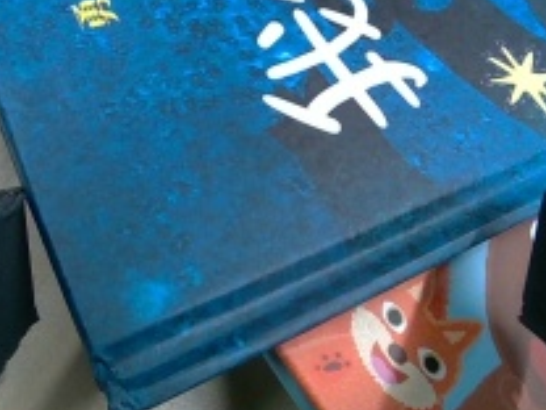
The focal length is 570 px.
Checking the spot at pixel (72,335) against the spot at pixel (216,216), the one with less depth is the spot at pixel (216,216).
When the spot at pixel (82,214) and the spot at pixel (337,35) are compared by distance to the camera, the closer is the spot at pixel (82,214).
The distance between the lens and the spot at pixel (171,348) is 8.4 centimetres.
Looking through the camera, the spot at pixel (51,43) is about 9.9 centimetres away.
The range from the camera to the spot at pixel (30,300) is 8.6 centimetres.
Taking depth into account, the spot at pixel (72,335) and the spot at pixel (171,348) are 4.4 centimetres apart.
